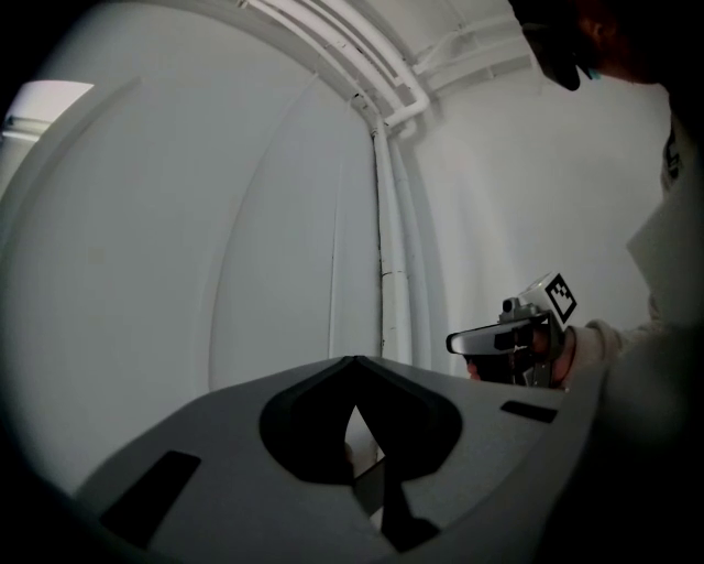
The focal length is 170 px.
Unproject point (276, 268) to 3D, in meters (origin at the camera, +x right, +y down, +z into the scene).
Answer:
(-0.176, -0.029, 0.358)

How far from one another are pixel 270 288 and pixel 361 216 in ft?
1.52

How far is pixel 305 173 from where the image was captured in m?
0.46

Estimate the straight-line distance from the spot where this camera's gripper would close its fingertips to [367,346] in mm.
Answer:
478

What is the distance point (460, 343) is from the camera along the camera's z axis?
18.1 cm

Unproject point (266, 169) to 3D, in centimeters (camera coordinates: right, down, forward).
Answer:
(-23.1, -29.7, 36.2)

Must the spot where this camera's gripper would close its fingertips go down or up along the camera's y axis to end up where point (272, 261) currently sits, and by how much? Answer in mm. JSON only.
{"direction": "up", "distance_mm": 97}

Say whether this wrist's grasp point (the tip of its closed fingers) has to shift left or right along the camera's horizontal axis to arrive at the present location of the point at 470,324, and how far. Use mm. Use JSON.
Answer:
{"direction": "right", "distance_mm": 618}

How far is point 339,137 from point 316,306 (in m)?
0.78

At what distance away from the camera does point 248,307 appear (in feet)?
0.97

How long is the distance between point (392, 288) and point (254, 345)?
1.569 feet

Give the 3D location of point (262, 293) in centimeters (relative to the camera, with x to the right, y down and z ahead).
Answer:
(-19.4, 2.7, 32.5)

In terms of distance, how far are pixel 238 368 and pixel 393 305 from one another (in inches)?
19.65

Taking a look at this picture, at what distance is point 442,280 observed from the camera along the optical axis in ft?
3.00

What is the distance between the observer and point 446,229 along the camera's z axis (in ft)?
3.11

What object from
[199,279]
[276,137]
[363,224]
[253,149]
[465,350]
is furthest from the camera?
[363,224]

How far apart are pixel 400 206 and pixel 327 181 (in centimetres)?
53.6

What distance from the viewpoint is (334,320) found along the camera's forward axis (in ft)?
1.52

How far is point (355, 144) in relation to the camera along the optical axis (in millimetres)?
742

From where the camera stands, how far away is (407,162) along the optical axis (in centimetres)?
122.3

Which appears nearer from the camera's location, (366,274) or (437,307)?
(366,274)

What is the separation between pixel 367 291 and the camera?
1.961 feet

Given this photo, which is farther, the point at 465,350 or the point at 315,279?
the point at 315,279

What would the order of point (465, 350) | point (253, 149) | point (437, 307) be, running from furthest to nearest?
point (437, 307) → point (253, 149) → point (465, 350)

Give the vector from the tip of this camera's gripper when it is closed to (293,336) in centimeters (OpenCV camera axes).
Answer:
(-14.9, 7.5, 25.2)

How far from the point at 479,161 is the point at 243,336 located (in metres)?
1.56
